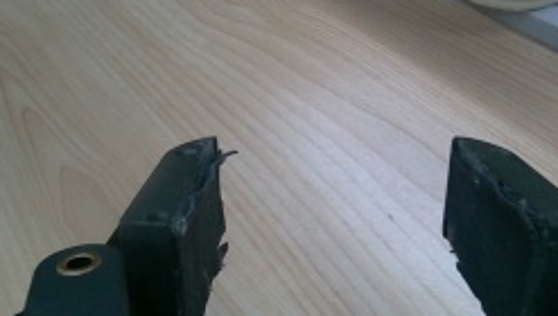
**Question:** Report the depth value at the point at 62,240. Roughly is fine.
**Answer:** Its depth is about 9 in.

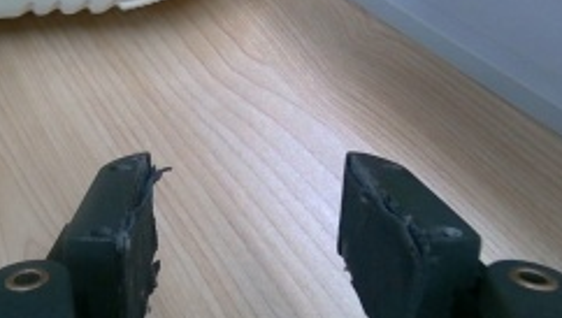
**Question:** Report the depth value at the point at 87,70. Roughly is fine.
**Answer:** Its depth is about 10 in.

